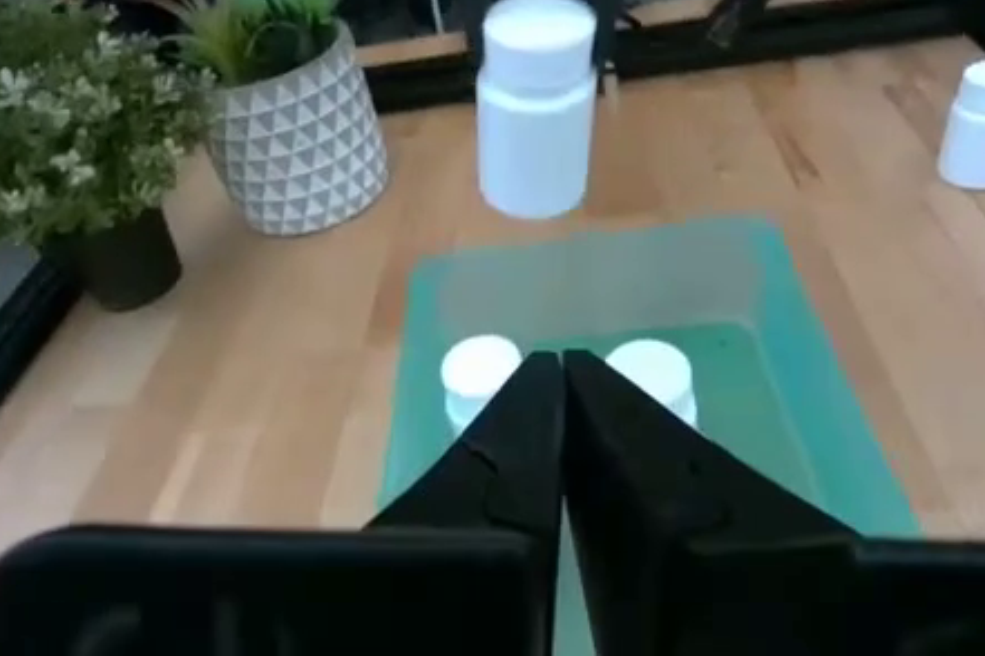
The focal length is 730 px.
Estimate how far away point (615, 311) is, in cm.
41.0
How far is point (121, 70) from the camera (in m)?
0.435
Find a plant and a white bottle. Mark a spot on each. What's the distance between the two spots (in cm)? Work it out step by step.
Plant: at (43, 121), depth: about 39.3 cm
White bottle: at (539, 27), depth: about 23.0 cm
Difference in the image plane: about 25.6 cm
Depth difference = 39.3 - 23.0 = 16.3 cm
Total distance = sqrt(difference in the image plane^2 + depth difference^2) = sqrt(25.6^2 + 16.3^2) = 30.3 cm
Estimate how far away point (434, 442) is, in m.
0.332
